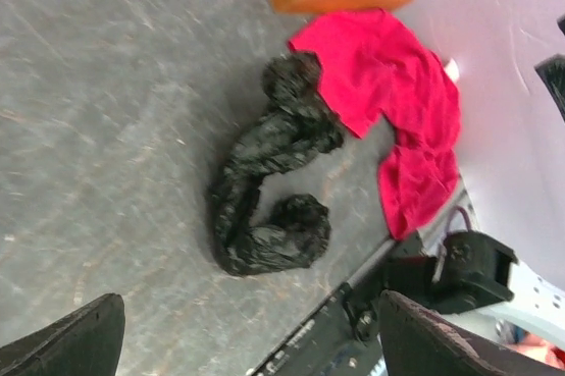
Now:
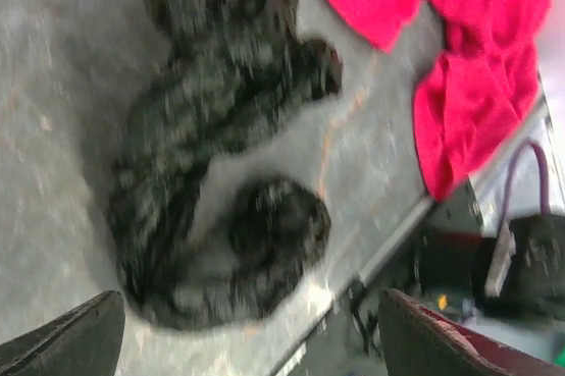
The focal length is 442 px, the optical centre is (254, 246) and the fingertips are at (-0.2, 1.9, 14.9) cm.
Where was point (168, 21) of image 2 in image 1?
[272, 91]
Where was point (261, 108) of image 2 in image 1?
[302, 147]
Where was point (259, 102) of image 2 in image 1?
[301, 143]
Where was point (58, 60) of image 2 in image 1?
[189, 110]
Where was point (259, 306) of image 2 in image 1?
[296, 256]
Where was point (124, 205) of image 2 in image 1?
[224, 186]
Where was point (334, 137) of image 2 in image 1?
[330, 184]
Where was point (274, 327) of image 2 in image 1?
[294, 298]
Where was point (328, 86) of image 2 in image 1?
[338, 141]
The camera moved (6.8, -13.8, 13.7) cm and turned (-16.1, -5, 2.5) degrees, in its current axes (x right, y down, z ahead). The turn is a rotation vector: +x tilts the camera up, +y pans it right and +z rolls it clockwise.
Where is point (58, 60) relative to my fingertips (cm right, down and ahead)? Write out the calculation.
Same point in image 1: (189, 110)
Lens distortion: small
Without the rotation = (189, 110) rotated by (16.1, 5, -2.5) degrees = (212, -38)
Disparity in x = 212 - 58 = 154 px
Pixels from centre = 212 - 254 = -42 px
Depth = (focal length * move right - pixels from centre * move ahead) / disparity = (442 * 6.8 - (-42) * 13.7) / 154 = (3005.6 - (-575.4)) / 154 = 3581 / 154 = 23.3 cm
Right of the camera = (x - centre x) * depth / focal length = (58 - 254) * 23.3 / 442 = -10.3 cm
Down from the camera = (y - centre y) * depth / focal length = (60 - 246) * 23.3 / 442 = -9.8 cm
From the fingertips = (right, down, depth) - fingertips = (-10.3, -9.8, 23.3) - (-0.2, 1.9, 14.9) = (-10.1, -11.7, 8.4) cm
If I closed now, would that point be between the fingertips? no
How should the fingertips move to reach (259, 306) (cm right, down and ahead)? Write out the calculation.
Same point in image 1: (296, 256)
Lens distortion: small
Without the rotation = (296, 256) rotated by (16.1, 5, -2.5) degrees = (335, 126)
Disparity in y = 126 - 306 = -180 px
Pixels from centre = 126 - 246 = -120 px
Depth = (focal length * move down - pixels from centre * move ahead) / disparity = (442 * (-13.8) - (-120) * 13.7) / (-180) = (-6099.6 - (-1644)) / (-180) = -4455.6 / (-180) = 24.8 cm
Right of the camera = (x - centre x) * depth / focal length = (259 - 254) * 24.8 / 442 = 0.3 cm
Down from the camera = (y - centre y) * depth / focal length = (306 - 246) * 24.8 / 442 = 3.4 cm
From the fingertips = (right, down, depth) - fingertips = (0.3, 3.4, 24.8) - (-0.2, 1.9, 14.9) = (0.5, 1.5, 9.9) cm
If I closed now, would that point be between the fingertips? no
